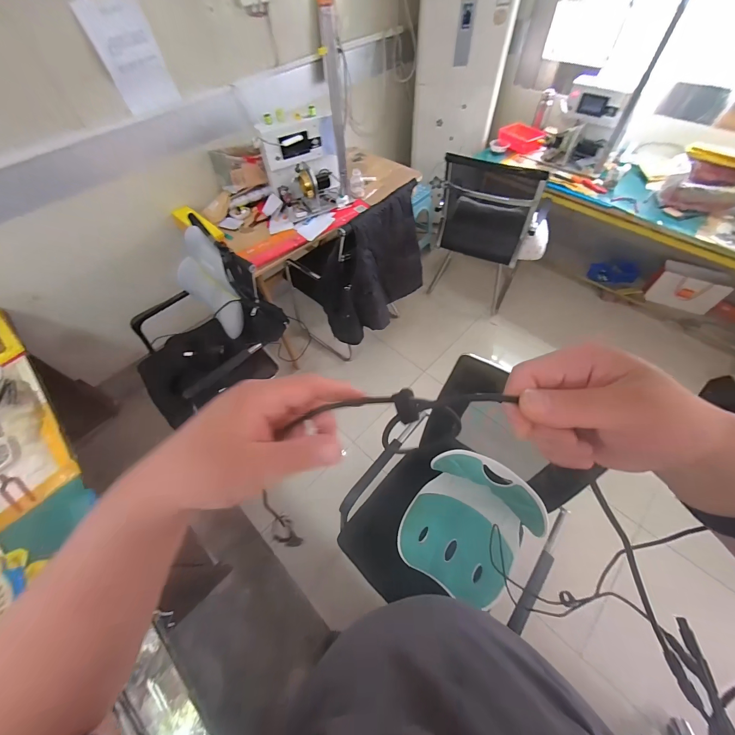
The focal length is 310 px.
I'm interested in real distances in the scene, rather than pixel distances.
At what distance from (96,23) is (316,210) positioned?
88.6 cm

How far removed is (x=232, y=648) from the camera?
3.850 feet

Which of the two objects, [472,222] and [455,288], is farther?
[455,288]

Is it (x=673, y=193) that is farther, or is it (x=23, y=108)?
(x=673, y=193)

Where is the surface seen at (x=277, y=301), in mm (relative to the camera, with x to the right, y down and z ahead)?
(-518, -380, 1790)

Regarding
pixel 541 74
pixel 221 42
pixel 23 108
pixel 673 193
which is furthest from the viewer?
pixel 541 74

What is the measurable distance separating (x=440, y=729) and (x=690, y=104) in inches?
96.71

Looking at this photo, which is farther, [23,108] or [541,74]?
[541,74]

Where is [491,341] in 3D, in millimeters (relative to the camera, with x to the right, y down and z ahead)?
(806, -172, 2028)

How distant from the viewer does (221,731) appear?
41.27 inches

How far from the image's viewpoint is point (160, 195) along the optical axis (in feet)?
5.461

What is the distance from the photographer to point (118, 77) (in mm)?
1154

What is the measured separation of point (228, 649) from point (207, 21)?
2.398 m

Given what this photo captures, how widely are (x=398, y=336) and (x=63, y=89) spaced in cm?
178.0

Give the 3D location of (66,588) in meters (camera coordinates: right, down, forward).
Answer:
(-0.187, 0.137, 0.193)

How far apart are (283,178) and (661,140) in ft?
5.866

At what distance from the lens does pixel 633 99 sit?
1.428 m

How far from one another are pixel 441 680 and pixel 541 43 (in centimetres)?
267.7

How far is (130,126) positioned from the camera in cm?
131.5

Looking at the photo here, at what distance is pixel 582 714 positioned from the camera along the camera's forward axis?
27.1 cm

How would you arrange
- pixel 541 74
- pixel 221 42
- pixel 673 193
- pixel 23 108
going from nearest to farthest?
pixel 23 108
pixel 221 42
pixel 673 193
pixel 541 74

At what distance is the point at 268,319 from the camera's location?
1166mm

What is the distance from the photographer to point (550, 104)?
174.8 centimetres
